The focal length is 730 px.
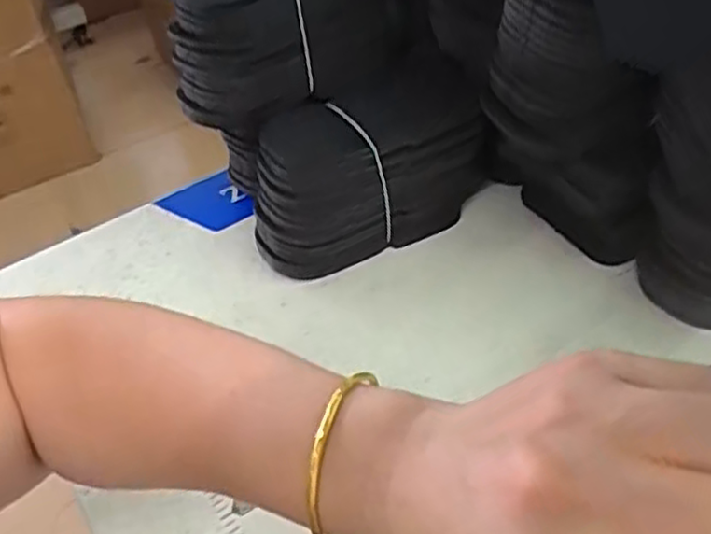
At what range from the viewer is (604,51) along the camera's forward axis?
1.286 ft

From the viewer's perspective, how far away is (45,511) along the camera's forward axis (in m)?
1.167

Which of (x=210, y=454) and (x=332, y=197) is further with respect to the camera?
(x=332, y=197)

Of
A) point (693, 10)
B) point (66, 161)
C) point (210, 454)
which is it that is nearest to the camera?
point (210, 454)

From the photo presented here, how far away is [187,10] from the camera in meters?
0.462

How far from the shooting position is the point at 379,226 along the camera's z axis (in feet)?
1.709

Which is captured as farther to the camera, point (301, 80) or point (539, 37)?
point (301, 80)

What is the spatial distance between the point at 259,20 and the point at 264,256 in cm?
16.4

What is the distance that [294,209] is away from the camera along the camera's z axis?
1.600ft

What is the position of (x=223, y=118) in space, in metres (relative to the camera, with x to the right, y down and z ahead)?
(-0.091, -0.103, 0.501)

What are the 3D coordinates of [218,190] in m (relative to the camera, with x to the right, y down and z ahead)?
(-0.118, -0.065, 0.625)

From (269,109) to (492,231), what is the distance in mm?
191

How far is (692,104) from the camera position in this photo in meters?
0.409

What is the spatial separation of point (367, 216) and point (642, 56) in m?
0.202

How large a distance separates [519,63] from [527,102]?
0.022 m

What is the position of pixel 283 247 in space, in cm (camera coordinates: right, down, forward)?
(-5.1, -1.3, 51.1)

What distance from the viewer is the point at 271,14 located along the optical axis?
0.472 metres

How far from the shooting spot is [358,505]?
222 mm

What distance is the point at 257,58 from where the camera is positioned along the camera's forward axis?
1.579 ft

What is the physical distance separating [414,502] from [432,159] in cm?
33.4

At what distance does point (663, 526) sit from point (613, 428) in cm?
2.2

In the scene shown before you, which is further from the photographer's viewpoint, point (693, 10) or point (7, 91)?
point (7, 91)

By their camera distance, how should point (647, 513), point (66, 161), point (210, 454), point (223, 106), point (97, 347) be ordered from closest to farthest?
point (647, 513), point (210, 454), point (97, 347), point (223, 106), point (66, 161)
